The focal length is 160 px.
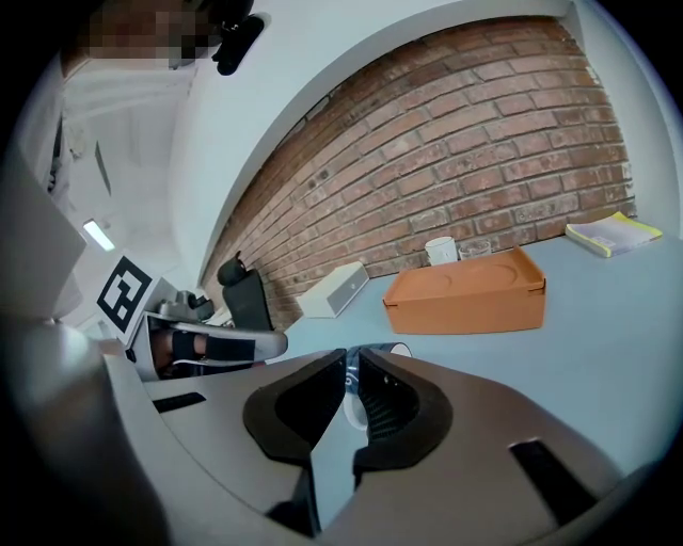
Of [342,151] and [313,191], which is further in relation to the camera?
[313,191]

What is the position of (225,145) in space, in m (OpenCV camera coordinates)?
(-0.588, -0.618, 0.548)

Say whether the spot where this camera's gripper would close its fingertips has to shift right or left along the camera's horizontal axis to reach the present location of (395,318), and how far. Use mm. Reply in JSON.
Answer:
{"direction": "right", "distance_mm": 92}

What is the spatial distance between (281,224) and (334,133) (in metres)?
0.49

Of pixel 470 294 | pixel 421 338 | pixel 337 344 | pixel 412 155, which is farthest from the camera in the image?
pixel 412 155

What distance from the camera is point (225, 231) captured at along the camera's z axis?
45.97 inches

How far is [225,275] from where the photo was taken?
3.173 ft

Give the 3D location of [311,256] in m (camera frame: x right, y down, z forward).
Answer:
(-0.173, -0.080, 0.758)

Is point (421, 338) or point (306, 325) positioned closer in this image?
point (421, 338)

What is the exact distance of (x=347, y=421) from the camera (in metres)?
0.17

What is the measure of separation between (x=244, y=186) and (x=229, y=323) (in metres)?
1.26

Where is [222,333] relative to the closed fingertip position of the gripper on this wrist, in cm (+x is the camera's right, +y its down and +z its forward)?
(-9.5, -0.4, 0.2)

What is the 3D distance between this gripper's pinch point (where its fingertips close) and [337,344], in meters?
0.26

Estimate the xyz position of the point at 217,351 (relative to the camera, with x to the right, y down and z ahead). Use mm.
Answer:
(-104, 63, 101)

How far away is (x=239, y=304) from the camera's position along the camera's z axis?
3.274 ft

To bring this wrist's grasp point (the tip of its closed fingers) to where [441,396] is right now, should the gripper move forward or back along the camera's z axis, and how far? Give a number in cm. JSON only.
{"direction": "back", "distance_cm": 5.7}

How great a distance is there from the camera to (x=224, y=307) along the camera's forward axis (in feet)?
5.87

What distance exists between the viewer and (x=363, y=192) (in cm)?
50.9

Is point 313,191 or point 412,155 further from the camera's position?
point 313,191

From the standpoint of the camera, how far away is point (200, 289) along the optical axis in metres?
3.01

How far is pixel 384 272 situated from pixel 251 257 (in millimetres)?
994

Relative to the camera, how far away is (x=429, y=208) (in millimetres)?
431

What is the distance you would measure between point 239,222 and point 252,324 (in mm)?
711

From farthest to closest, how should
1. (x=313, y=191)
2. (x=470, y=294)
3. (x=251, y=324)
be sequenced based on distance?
(x=251, y=324) > (x=313, y=191) > (x=470, y=294)

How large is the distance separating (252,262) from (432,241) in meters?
1.18

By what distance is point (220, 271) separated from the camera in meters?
0.99

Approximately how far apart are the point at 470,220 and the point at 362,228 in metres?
0.35
